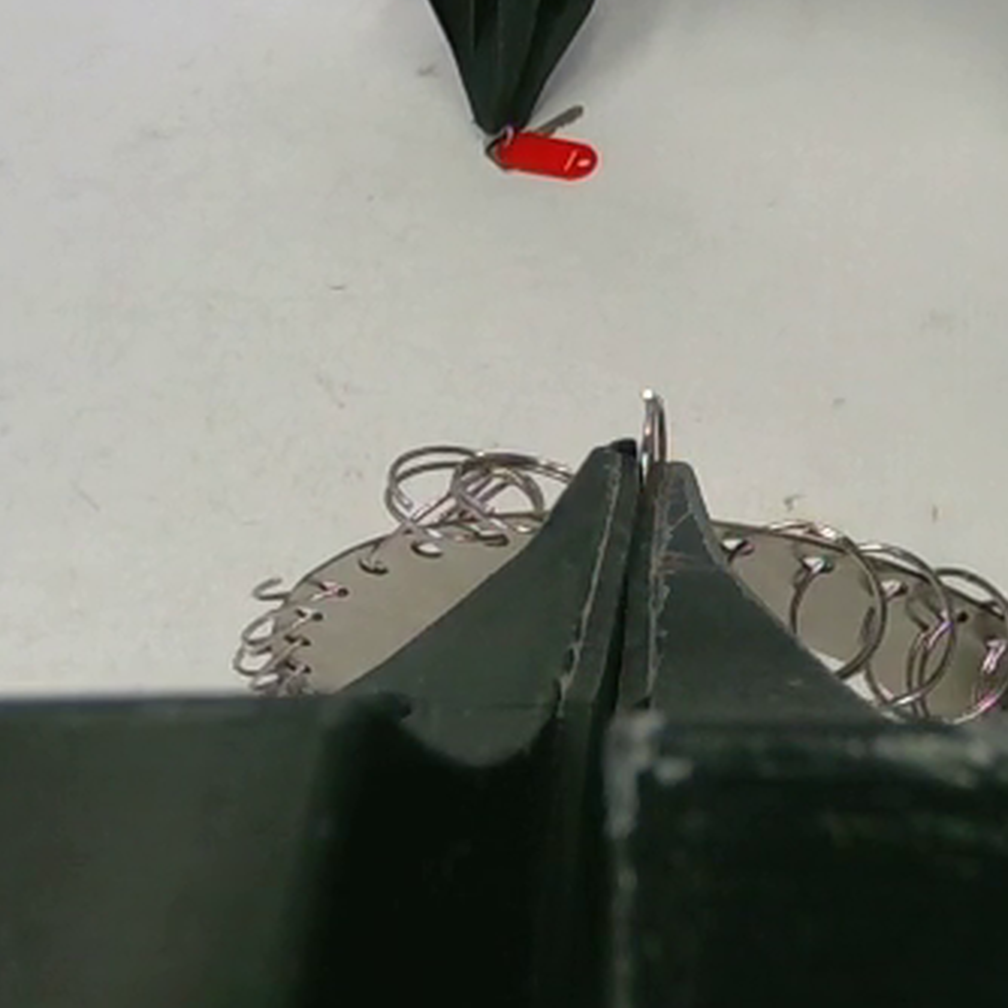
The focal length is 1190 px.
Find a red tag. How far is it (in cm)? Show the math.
Position in the image: (529, 152)
Endpoints: (494, 146), (595, 163)
Size in pixels = √((595 - 494)² + (163 - 146)²) = 102 px
True size ≈ 4.9 cm
Depth = focal length × true size / size in pixels = 1190 × 4.9 / 102 = 57.2 cm
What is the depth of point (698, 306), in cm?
48.1
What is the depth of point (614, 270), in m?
0.498
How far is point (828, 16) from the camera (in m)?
0.592
